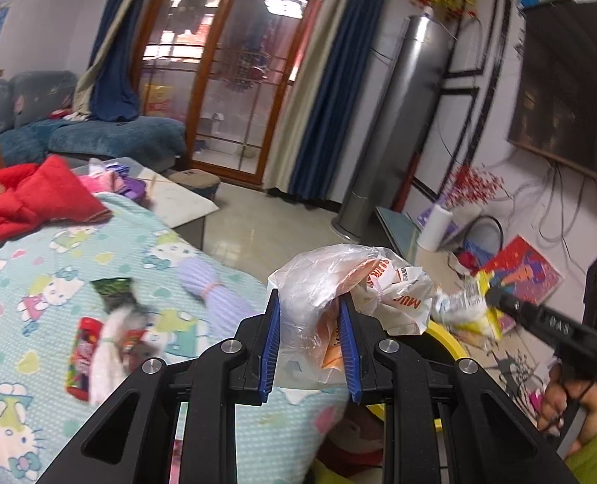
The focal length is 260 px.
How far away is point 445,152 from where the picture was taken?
1425 mm

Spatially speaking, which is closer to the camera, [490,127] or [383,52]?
[490,127]

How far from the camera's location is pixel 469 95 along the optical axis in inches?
46.51

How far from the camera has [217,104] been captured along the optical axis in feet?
6.98

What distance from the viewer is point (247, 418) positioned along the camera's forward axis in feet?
0.69

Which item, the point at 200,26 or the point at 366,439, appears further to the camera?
the point at 200,26

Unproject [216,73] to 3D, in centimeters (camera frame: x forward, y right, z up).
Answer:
(197.8, -77.3, 154.9)

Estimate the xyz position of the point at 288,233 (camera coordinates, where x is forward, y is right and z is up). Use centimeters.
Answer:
(176.9, -6.7, 5.5)

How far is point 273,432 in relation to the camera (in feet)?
0.65

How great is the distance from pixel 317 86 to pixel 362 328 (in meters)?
1.99

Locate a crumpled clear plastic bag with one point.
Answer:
[341,279]

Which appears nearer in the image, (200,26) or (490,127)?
(490,127)

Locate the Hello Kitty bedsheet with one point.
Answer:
[30, 262]

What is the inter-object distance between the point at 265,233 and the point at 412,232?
912 mm

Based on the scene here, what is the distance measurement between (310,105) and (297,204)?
847 millimetres

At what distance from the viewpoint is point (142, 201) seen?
70.5cm

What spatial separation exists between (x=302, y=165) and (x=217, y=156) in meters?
0.93

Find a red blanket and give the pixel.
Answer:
[21,203]

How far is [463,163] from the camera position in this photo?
1218 mm

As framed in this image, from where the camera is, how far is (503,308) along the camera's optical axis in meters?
0.19
